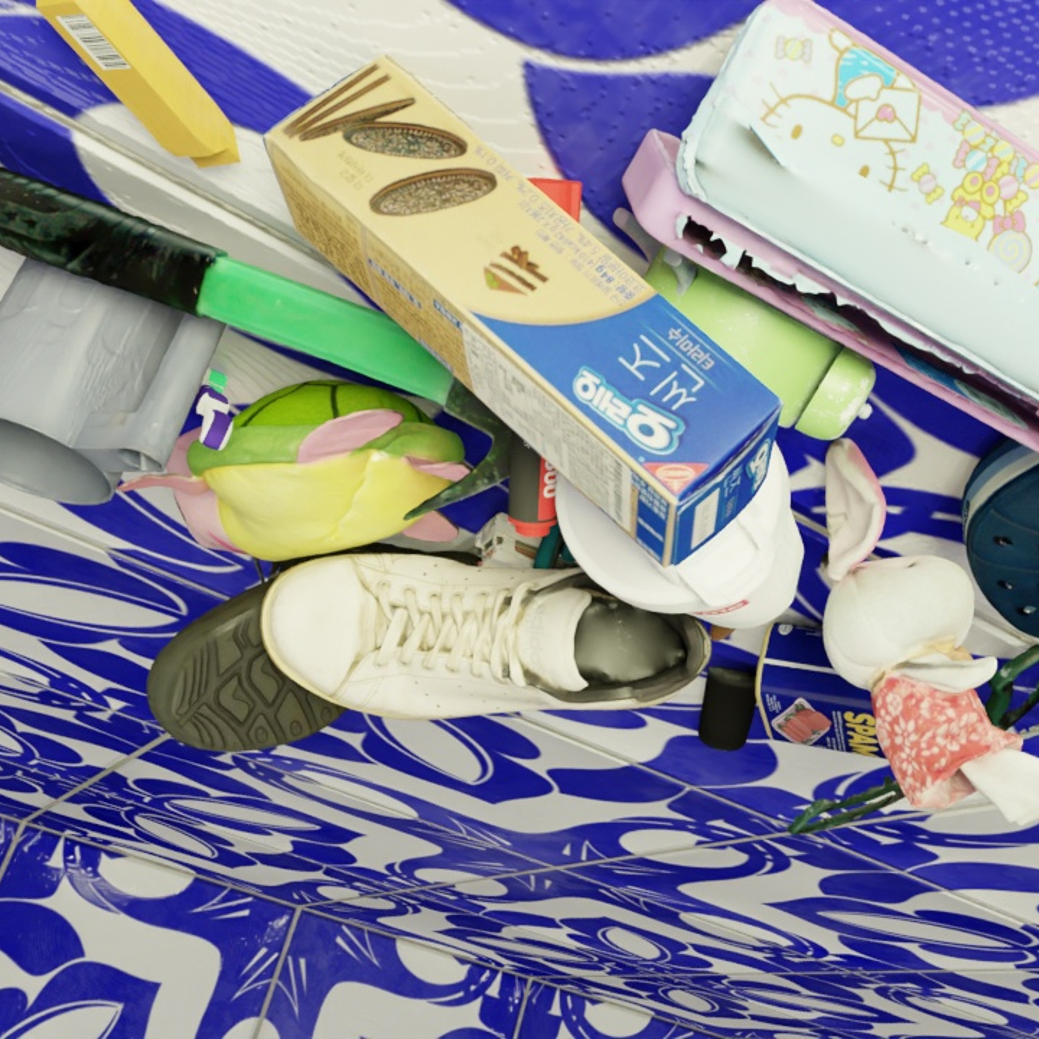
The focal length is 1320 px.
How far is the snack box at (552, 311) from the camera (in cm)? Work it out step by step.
Opposite edges: (296, 111), (746, 508)
Actual size across the view ≈ 21.4 cm
Size in pixels = √((746 - 296)² + (508 - 111)²) = 600 px
Distance = focal length × actual size / size in pixels = 1320 × 21.4 / 600 = 47.1 cm
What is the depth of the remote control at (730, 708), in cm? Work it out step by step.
Opposite edges: (733, 668), (722, 750)
Actual size across the view ≈ 6.2 cm
Size in pixels = √((733 - 722)² + (750 - 668)²) = 83 px
Distance = focal length × actual size / size in pixels = 1320 × 6.2 / 83 = 98.6 cm
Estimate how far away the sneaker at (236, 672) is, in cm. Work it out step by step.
Opposite edges: (162, 727), (475, 553)
Actual size across the view ≈ 21.9 cm
Size in pixels = √((475 - 162)² + (727 - 553)²) = 358 px
Distance = focal length × actual size / size in pixels = 1320 × 21.9 / 358 = 80.7 cm
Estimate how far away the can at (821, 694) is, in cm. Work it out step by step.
Opposite edges: (816, 627), (816, 746)
Actual size across the view ≈ 7.8 cm
Size in pixels = 746 - 627 = 119 px
Distance = focal length × actual size / size in pixels = 1320 × 7.8 / 119 = 86.5 cm
